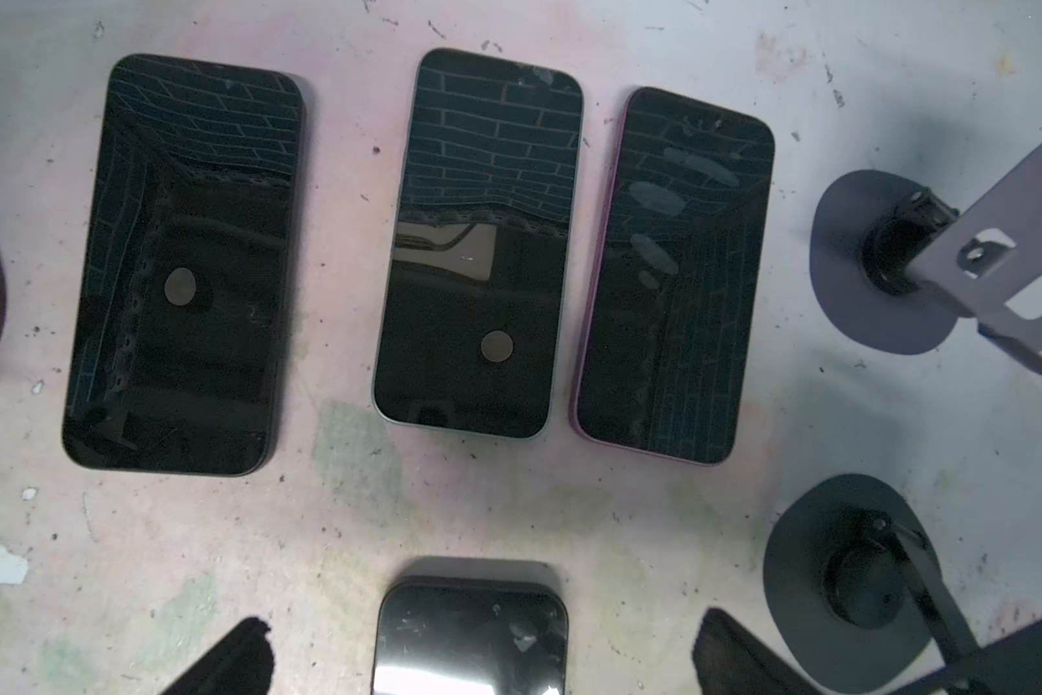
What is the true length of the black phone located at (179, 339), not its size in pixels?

The physical length of the black phone located at (179, 339) comes to roughly 0.149 m.

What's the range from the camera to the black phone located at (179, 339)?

The black phone located at (179, 339) lies at roughly 0.164 m from the camera.

